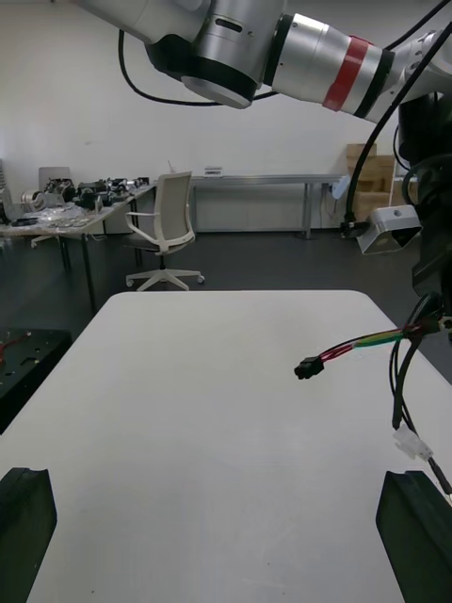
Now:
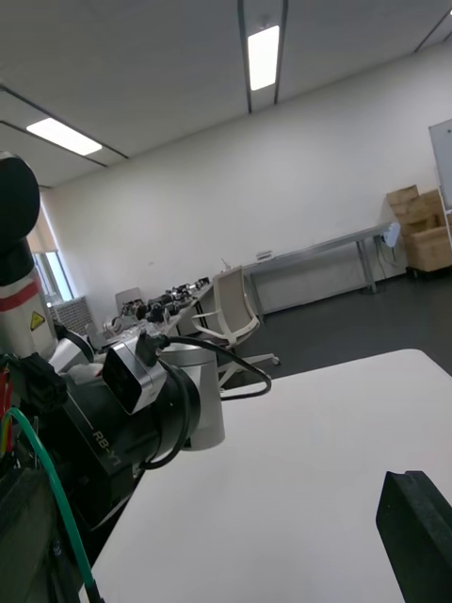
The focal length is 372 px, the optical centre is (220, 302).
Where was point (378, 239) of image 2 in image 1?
[325, 188]
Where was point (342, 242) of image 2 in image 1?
[292, 180]
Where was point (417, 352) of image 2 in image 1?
[362, 295]
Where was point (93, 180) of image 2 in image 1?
[33, 15]
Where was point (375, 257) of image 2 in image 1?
[317, 205]
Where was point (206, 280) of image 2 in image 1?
[146, 180]
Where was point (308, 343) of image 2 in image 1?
[235, 270]
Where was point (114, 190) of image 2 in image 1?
[58, 39]
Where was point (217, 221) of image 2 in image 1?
[172, 118]
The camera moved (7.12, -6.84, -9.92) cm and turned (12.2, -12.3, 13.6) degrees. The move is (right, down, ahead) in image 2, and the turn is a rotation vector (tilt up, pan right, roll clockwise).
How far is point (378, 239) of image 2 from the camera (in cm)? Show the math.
Same point in image 1: (325, 188)
Lens distortion: small
Without the rotation = (325, 188) rotated by (-12.2, 12.3, -13.6) degrees = (387, 233)
Disparity in x = 387 − 378 = 9 px, too small to triangulate
Depth by eye ≈ 502.1 cm
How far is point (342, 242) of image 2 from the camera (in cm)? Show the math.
Same point in image 1: (292, 180)
Lens distortion: small
Without the rotation = (292, 180) rotated by (-12.2, 12.3, -13.6) degrees = (351, 235)
Disparity in x = 351 − 342 = 9 px, too small to triangulate
Depth by eye ≈ 483.7 cm
